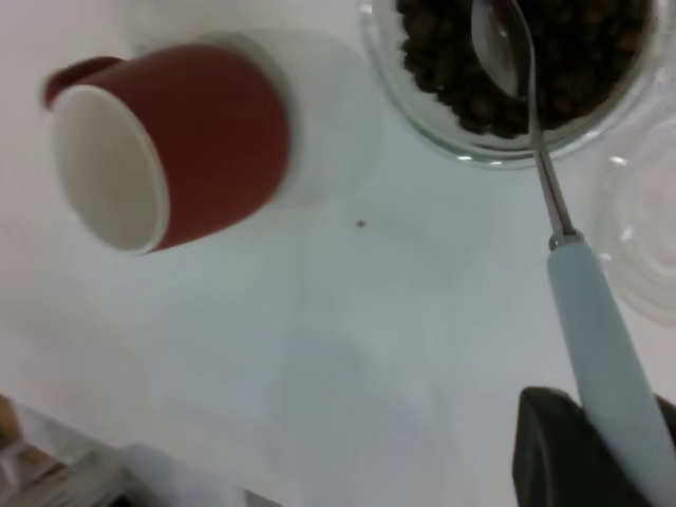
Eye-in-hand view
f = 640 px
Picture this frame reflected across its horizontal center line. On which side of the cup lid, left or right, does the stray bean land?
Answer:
left
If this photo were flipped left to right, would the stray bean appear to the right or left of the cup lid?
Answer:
right
